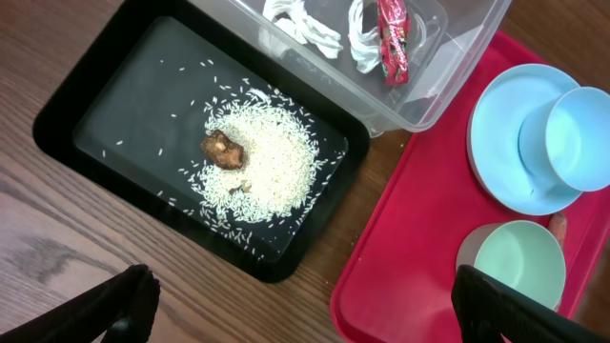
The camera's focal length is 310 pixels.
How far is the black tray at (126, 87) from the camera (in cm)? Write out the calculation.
Actual size ≈ 27.4 cm
Edge pixels: (84, 55), (328, 217)
Apparent size = √((328 - 84)² + (217 - 55)²) = 293 px
Depth = focal length × actual size / apparent size = 310 × 27.4 / 293 = 29.0 cm
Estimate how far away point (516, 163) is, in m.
0.386
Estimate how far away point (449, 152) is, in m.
0.375
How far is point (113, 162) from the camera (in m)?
0.310
